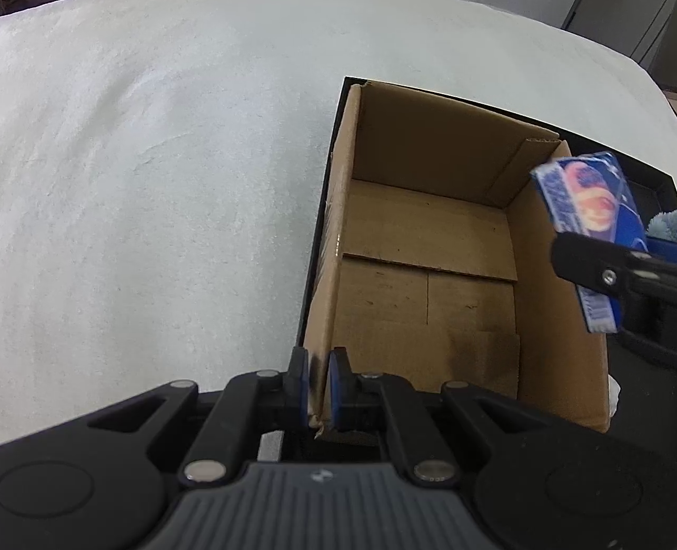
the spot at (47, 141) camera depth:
31 centimeters
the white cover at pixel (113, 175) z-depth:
30 centimeters
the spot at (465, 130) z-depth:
24 centimeters
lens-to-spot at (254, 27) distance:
42 centimeters
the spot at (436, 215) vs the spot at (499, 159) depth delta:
4 centimeters
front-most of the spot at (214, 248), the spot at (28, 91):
the spot at (214, 248)
